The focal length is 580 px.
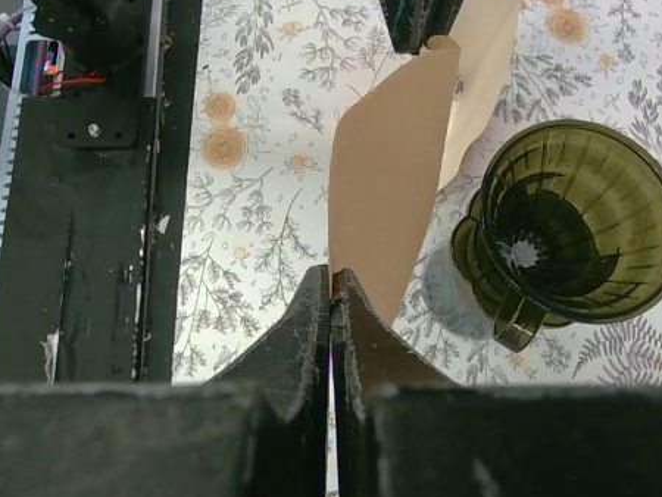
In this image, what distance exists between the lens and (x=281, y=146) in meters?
0.508

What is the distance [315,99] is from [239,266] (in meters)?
0.169

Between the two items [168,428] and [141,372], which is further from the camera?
[141,372]

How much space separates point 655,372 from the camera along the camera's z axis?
1.555ft

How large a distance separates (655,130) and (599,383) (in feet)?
0.800

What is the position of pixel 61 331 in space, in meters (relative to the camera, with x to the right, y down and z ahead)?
(-0.212, 0.065, 0.458)

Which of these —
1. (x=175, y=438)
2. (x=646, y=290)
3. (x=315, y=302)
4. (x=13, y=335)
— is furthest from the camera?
(x=13, y=335)

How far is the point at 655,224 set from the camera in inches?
11.66

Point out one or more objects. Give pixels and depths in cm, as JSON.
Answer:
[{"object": "filter", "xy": [386, 190], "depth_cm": 17.3}]

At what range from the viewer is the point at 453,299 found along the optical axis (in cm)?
48.1

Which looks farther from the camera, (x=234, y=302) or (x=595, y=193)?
(x=234, y=302)

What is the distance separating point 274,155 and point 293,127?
0.105 feet

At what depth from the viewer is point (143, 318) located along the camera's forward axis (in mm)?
468

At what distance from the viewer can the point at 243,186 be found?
0.498 metres

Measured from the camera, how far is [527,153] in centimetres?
30.4

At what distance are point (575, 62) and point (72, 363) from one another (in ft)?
1.710

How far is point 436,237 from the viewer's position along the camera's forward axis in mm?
493

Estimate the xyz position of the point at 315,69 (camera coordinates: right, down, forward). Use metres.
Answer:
(-0.015, -0.167, 0.528)
